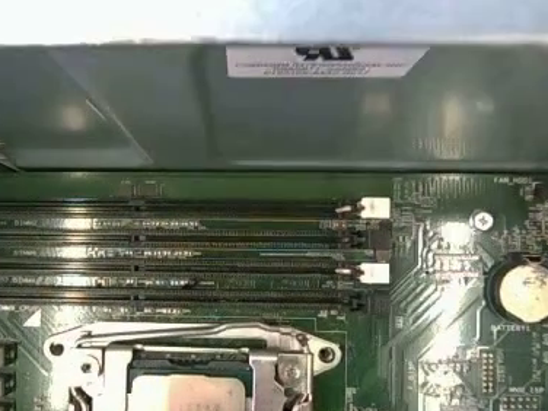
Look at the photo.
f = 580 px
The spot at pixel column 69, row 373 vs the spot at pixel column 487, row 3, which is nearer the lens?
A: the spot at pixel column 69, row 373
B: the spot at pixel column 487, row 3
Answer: B: the spot at pixel column 487, row 3
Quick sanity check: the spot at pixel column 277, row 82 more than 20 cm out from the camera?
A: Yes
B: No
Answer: B: No
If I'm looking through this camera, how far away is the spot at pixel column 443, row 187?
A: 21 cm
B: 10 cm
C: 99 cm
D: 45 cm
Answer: A: 21 cm
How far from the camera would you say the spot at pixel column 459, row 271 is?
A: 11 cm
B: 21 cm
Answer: B: 21 cm
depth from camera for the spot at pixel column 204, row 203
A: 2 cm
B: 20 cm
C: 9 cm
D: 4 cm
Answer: B: 20 cm
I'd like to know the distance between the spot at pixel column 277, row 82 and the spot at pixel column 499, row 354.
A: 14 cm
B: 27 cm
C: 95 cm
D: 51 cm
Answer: A: 14 cm
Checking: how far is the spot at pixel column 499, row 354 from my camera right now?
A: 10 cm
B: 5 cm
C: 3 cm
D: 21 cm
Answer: D: 21 cm
